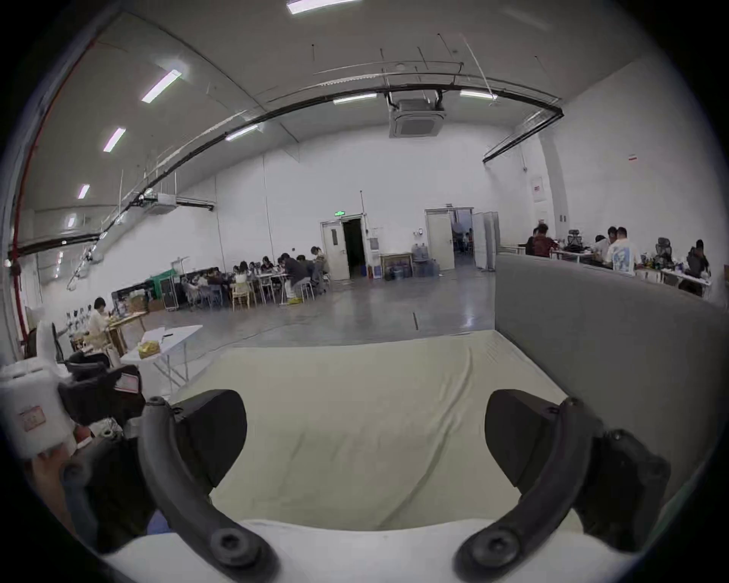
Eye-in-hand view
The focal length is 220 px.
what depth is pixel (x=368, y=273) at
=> 7.26 m.
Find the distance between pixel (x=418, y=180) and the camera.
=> 6.49 m.
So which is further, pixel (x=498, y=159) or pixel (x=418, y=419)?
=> Pixel (x=498, y=159).
